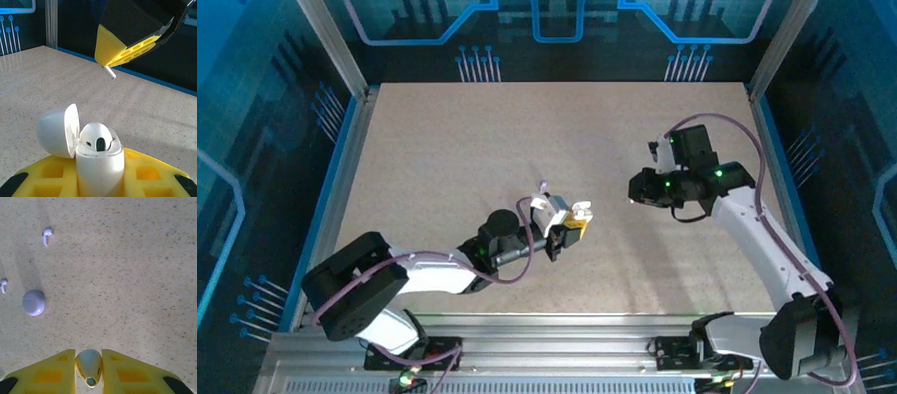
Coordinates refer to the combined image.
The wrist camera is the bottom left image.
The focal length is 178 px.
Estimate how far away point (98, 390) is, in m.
0.282
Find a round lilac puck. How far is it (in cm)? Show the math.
Pixel: (34, 302)
Edges: (34, 289), (34, 316)
Apparent size = 316 - 289 = 27 px
Physical size: about 5.0 cm
Depth = focal length * physical size / apparent size = 178 * 5.0 / 27 = 33.0 cm
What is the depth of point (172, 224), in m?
0.231
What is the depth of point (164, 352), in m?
0.236
